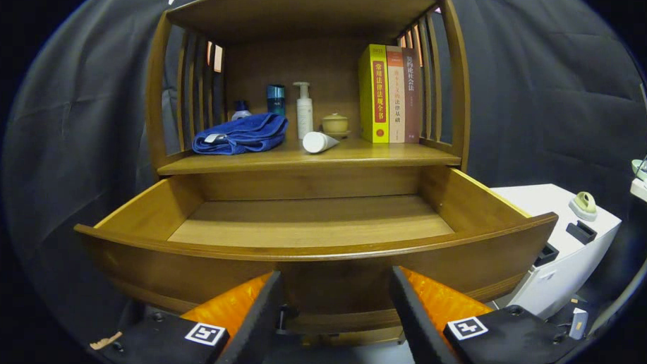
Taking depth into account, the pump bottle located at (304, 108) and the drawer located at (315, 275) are 552 millimeters apart.
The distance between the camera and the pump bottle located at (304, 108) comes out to 603 millimeters.
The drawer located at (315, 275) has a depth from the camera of 143 millimeters.
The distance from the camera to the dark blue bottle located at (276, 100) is 586 millimeters.
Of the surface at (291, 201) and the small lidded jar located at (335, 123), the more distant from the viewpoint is the small lidded jar located at (335, 123).
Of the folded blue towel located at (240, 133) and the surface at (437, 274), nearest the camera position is the surface at (437, 274).
